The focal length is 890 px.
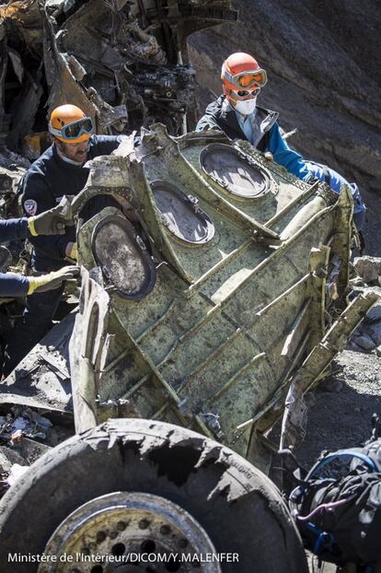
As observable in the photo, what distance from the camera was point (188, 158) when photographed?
6.92m

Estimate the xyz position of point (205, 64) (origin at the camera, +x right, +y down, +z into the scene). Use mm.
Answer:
(243, -3537, 14297)

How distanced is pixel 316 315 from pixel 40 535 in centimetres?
340

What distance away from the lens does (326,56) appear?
1486cm

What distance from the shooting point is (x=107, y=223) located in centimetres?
554

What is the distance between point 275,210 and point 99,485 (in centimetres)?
356

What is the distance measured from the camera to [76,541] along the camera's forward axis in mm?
3666

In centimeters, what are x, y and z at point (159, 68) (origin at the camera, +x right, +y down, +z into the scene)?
(-39, -272, 1119)

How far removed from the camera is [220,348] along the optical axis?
18.5ft

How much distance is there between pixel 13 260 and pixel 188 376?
130 inches

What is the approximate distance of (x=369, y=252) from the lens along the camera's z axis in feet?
41.1

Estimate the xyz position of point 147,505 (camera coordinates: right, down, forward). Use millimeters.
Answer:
(-175, 894, 3660)

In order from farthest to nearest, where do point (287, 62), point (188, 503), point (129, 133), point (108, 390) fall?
point (287, 62) > point (129, 133) > point (108, 390) > point (188, 503)

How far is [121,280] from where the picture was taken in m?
5.48

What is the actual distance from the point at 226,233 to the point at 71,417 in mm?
1814

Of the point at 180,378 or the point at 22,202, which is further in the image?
the point at 22,202

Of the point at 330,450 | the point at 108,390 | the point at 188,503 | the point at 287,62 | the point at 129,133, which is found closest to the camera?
the point at 188,503

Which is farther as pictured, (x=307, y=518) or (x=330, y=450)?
(x=330, y=450)

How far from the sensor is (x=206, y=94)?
46.2ft

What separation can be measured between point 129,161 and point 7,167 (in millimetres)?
4872

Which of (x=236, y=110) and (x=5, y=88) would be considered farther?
(x=5, y=88)

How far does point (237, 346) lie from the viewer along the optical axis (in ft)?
19.0

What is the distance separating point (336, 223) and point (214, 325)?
1.85 metres
